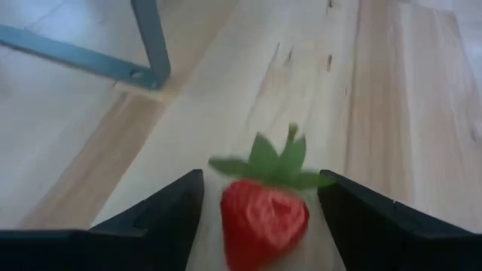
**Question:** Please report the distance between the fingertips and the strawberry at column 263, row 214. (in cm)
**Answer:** 3.0

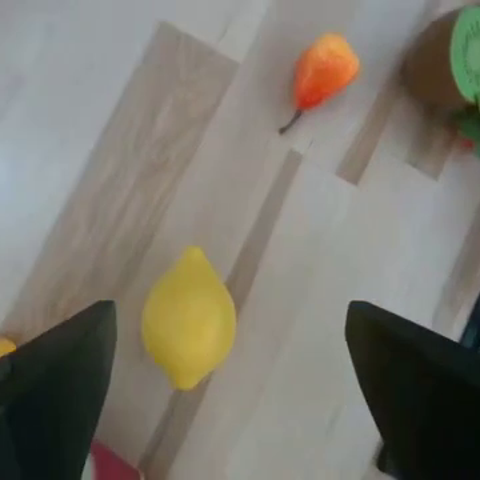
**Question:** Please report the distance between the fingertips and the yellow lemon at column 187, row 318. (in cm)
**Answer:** 7.9

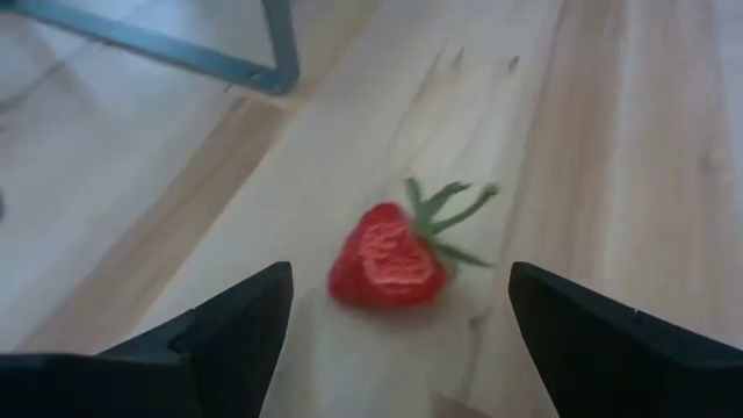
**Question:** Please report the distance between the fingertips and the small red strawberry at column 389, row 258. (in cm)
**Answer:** 0.8

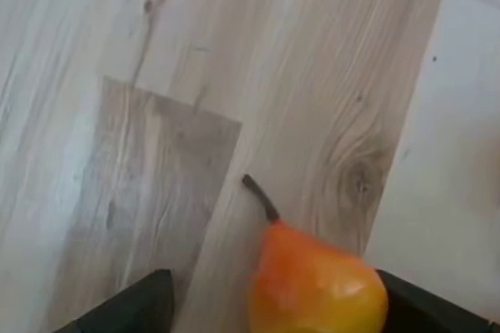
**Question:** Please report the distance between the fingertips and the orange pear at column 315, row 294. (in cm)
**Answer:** 2.2

